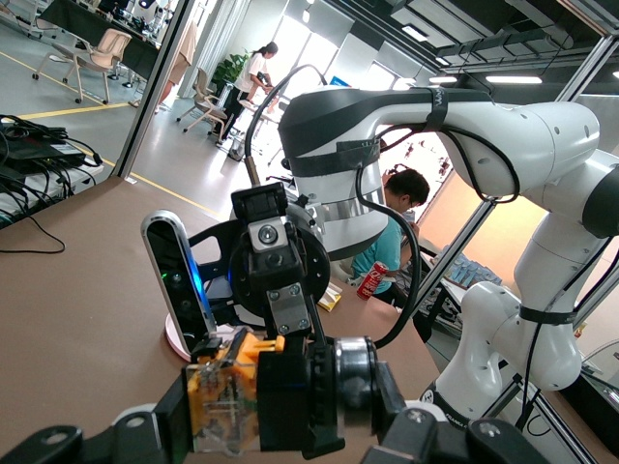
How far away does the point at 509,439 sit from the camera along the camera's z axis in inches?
3.87

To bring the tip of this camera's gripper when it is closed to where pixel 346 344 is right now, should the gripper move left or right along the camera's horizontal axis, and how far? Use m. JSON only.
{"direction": "right", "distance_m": 0.023}

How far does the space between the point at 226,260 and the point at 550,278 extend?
0.589 m

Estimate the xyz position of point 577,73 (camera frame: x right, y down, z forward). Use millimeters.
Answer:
(964, -590, 1349)

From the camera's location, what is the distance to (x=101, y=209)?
40.81 inches

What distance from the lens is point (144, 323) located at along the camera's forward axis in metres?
0.747

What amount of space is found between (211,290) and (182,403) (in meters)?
0.189

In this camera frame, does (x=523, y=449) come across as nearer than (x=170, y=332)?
Yes

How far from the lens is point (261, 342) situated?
139mm

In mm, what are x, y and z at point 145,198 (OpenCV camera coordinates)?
(-551, -124, 1233)

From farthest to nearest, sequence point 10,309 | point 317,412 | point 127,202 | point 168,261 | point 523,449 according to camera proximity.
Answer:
1. point 127,202
2. point 10,309
3. point 168,261
4. point 317,412
5. point 523,449

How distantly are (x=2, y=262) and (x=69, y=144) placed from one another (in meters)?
0.585

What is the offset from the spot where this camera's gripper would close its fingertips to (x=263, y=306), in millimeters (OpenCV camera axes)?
(-25, -11, 109)

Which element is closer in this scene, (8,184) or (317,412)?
(317,412)

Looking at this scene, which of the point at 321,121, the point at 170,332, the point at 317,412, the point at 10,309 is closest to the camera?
the point at 317,412

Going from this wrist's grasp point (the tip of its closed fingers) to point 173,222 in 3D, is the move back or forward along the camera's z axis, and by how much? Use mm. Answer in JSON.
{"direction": "forward", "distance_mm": 102}

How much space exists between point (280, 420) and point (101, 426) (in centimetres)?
54.4

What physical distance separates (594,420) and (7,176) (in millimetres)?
2217

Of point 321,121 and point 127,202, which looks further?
point 127,202

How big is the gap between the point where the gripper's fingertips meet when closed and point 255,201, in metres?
0.162

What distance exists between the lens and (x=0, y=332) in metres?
0.575

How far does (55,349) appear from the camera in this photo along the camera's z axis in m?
0.598

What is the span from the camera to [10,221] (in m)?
0.805

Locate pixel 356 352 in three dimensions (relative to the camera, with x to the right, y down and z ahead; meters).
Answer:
(0.016, 0.041, 0.133)

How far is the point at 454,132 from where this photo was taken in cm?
46.4

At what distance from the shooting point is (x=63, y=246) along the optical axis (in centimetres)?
82.3

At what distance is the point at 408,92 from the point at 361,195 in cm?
13.4
